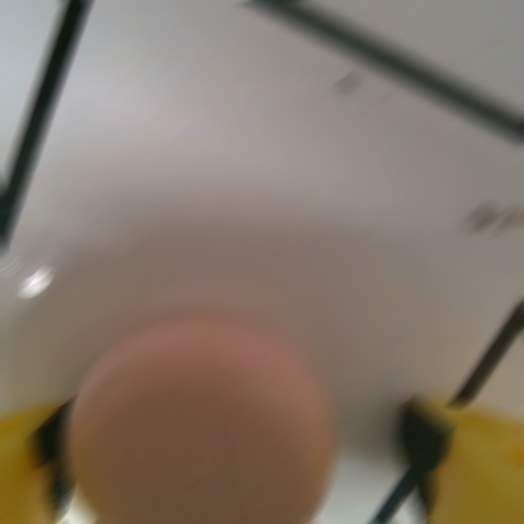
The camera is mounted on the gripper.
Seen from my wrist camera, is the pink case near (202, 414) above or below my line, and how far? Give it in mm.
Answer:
18mm up
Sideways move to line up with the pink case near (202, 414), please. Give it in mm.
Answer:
6mm to the left
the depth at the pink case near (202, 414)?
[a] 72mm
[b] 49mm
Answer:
[a]
